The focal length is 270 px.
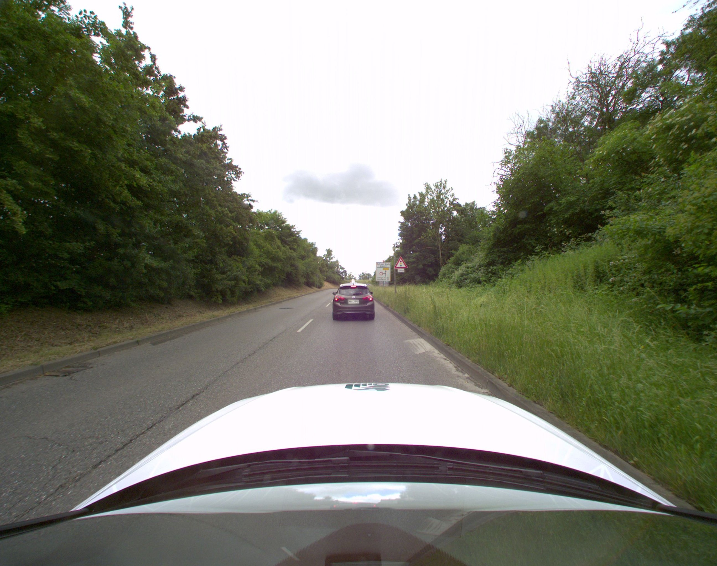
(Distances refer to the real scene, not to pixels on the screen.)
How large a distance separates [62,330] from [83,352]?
86.5 inches

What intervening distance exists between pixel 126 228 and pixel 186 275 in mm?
2810

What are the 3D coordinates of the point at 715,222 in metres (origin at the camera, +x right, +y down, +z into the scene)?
(3.86, -0.64, 2.94)

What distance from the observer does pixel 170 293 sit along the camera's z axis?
446 inches

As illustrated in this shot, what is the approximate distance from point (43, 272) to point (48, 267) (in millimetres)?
387

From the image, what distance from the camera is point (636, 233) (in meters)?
4.63

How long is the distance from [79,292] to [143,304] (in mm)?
1950

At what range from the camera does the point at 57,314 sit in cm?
718

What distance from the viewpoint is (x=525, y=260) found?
1841cm

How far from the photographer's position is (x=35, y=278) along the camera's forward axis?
6.60 metres

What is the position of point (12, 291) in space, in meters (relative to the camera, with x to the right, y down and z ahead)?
(-8.44, 0.23, 6.46)

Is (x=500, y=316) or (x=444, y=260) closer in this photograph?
(x=500, y=316)

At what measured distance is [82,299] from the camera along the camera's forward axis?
818cm

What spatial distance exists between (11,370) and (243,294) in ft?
47.9

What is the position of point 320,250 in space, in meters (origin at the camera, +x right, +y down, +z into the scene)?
(-7.31, -5.17, 45.28)

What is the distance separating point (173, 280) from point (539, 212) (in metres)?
19.8

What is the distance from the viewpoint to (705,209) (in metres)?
3.10

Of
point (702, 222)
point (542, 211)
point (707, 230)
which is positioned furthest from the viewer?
point (542, 211)

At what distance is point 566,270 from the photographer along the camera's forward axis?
8.10 meters

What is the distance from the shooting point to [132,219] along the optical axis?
8.34m

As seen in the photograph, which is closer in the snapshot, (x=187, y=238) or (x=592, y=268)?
(x=592, y=268)

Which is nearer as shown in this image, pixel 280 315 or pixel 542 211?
pixel 280 315

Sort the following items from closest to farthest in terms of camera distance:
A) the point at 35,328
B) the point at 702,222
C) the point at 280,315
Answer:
the point at 702,222 → the point at 35,328 → the point at 280,315
